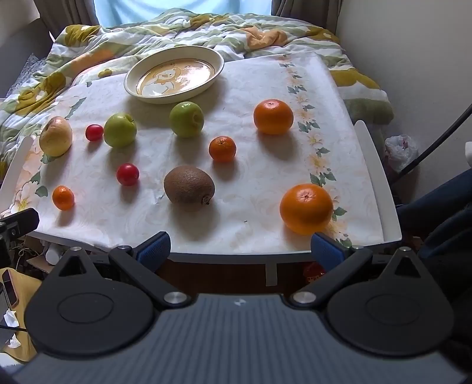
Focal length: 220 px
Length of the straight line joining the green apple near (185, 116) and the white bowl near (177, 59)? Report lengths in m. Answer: They're about 0.245 m apart.
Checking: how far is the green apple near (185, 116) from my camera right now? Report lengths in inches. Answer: Roughly 11.1 in.
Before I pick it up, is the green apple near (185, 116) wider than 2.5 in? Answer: No.
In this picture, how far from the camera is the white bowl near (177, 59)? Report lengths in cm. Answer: About 42.5 cm from the camera.
